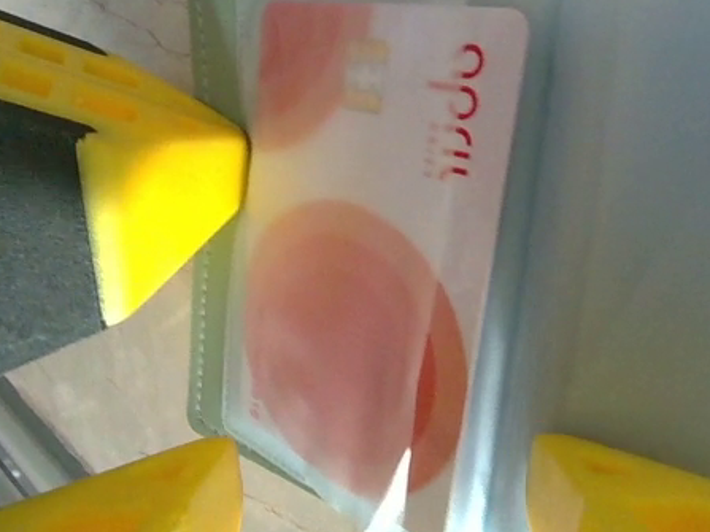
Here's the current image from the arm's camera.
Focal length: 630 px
If this photo were printed mirror-reversed across a two-page spread, which page would the opened card holder at <210, 2> be on, right or left? right
Is the opened card holder at <210, 2> neither left of the centre nor in the exact middle of the photo? no
